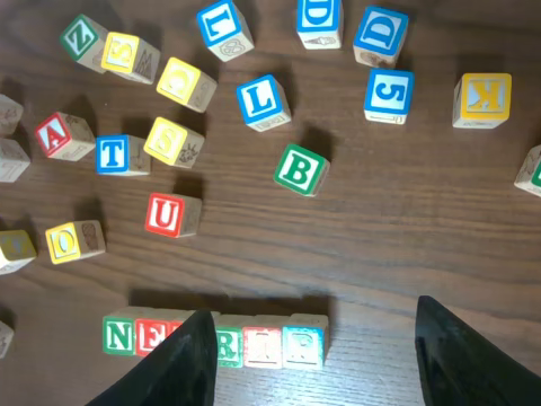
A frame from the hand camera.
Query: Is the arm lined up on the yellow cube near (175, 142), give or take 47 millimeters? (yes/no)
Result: no
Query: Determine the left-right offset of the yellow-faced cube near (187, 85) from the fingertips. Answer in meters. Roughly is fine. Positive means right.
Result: -0.09
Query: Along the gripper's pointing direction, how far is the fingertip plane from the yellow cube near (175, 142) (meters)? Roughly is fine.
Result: 0.20
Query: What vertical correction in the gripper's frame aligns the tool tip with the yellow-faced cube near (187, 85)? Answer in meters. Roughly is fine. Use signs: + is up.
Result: 0.04
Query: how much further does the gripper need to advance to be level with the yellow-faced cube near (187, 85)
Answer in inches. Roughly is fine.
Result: 9
